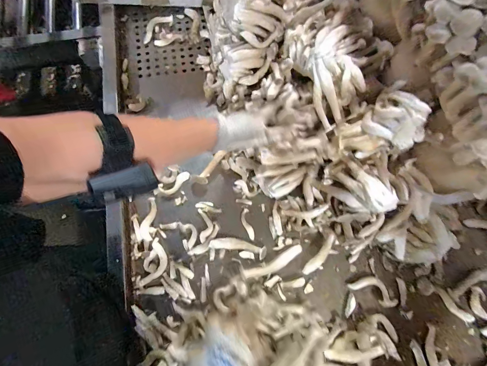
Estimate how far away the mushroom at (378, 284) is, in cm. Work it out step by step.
Edge pixels: (348, 283), (395, 306)
Real span ≈ 9.2 cm
Span in pixels = √((395 - 348)² + (306 - 283)²) = 52 px
Focal length ≈ 270 px
Distance = focal length × real span / span in pixels = 270 × 9.2 / 52 = 47.8 cm
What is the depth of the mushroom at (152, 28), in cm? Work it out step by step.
Edge pixels: (143, 39), (173, 16)
Real span ≈ 9.0 cm
Span in pixels = √((173 - 143)² + (39 - 16)²) = 38 px
Distance = focal length × real span / span in pixels = 270 × 9.0 / 38 = 63.9 cm
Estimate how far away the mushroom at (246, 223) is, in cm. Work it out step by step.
Edge pixels: (243, 209), (252, 241)
Real span ≈ 6.2 cm
Span in pixels = √((252 - 243)² + (241 - 209)²) = 33 px
Distance = focal length × real span / span in pixels = 270 × 6.2 / 33 = 50.7 cm
